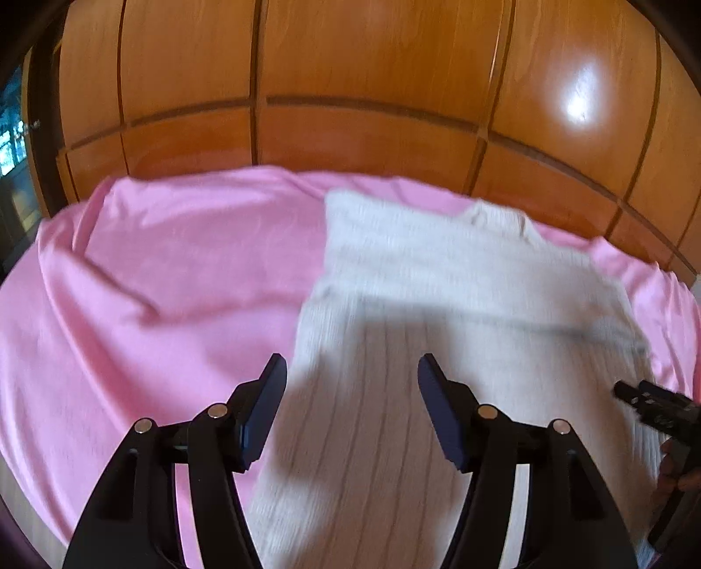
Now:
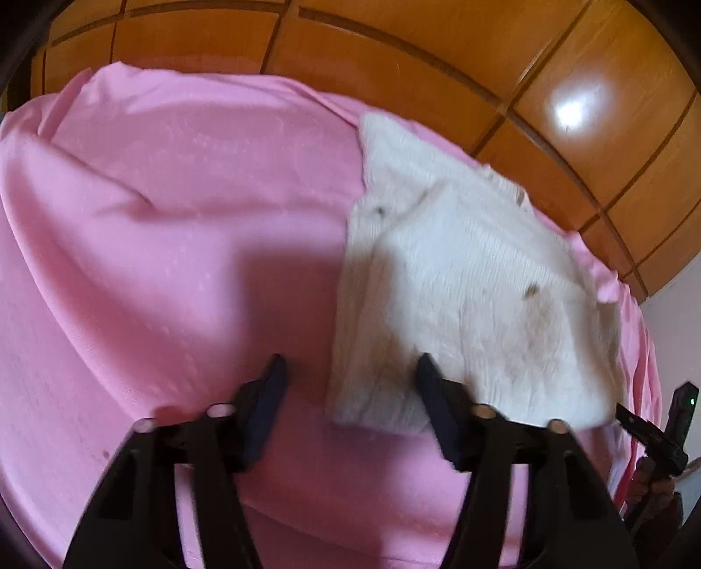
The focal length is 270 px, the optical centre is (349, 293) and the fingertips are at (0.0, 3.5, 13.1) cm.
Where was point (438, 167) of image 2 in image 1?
[401, 228]
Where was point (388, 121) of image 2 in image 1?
[348, 195]
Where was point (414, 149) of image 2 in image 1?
[375, 217]
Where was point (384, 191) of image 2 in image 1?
[330, 274]
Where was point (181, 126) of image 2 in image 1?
[180, 238]
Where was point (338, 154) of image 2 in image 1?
[305, 241]
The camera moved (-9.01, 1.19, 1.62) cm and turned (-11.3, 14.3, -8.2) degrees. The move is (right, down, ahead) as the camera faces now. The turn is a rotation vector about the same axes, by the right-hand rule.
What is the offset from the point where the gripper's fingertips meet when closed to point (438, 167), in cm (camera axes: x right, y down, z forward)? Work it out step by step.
Match in image 1: (401, 228)
Lens distortion: too large to triangulate
Depth ~ 24.0 cm
Right of the camera ~ 8.9 cm
Down from the camera ~ -12.6 cm
From the fingertips = (right, down, depth) - fingertips = (8.9, -12.6, 24.0) - (0.0, 3.5, 13.1) = (8.9, -16.1, 10.9) cm
If I closed now, would that point be between the fingertips? no
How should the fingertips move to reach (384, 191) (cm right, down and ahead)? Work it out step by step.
Match in image 1: (330, 274)
Lens distortion: small
Corrected for the turn = (330, 274) rotated by (11.3, -14.3, 8.2) degrees = (265, 209)
Disparity in x = 265 - 384 = -119 px
Pixels from centre = 265 - 349 = -84 px
Depth = (focal length * move right - pixels from centre * move ahead) / disparity = (270 * (-9.01) - (-84) * 1.62) / (-119) = (-2432.7 - (-136.08)) / (-119) = -2296.62 / (-119) = 19.3 cm
Right of the camera ~ 2.6 cm
Down from the camera ~ -7.6 cm
From the fingertips = (right, down, depth) - fingertips = (2.6, -7.6, 19.3) - (0.0, 3.5, 13.1) = (2.6, -11.1, 6.2) cm
If I closed now, would that point be between the fingertips? no
